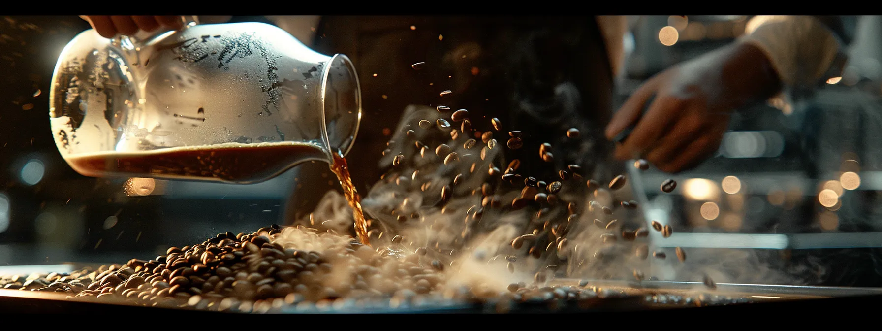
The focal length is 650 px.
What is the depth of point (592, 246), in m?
0.604
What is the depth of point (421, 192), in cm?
61.2
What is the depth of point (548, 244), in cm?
60.0
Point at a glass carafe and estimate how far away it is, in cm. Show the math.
Pixel: (200, 102)
Edges: (49, 105), (359, 102)
Span in pixels = √((359 - 49)² + (105 - 102)²) = 310 px
True span ≈ 22.0 cm
Depth = focal length · true span / span in pixels = 650 · 22.0 / 310 = 46.1 cm
